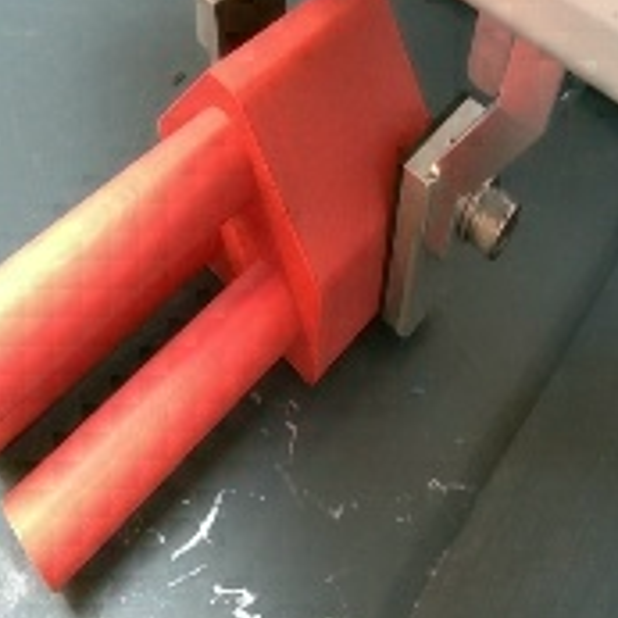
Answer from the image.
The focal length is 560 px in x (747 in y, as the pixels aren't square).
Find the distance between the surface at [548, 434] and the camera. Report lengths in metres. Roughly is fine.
0.12m, roughly.

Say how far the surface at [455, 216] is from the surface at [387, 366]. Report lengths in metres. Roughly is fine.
Estimated: 0.04m.

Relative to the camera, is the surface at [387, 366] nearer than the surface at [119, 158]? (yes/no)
yes

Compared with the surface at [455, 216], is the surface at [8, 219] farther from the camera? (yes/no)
yes

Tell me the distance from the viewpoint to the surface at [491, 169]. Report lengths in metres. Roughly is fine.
0.11m.

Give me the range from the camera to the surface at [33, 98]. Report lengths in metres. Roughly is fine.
About 0.17m from the camera.

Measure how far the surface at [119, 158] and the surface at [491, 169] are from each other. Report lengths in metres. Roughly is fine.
0.10m

